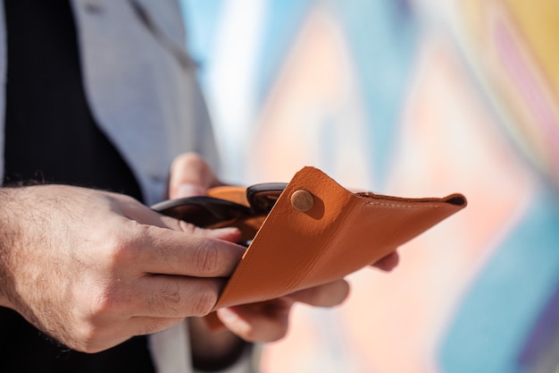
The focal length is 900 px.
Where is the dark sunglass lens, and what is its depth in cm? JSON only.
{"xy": [202, 210], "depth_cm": 56.7}
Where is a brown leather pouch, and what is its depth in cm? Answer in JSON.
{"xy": [324, 235], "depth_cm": 48.8}
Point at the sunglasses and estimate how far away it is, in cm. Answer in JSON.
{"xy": [223, 207], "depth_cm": 56.1}
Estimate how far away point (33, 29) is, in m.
0.751
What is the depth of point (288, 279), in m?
0.511
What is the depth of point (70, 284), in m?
0.492
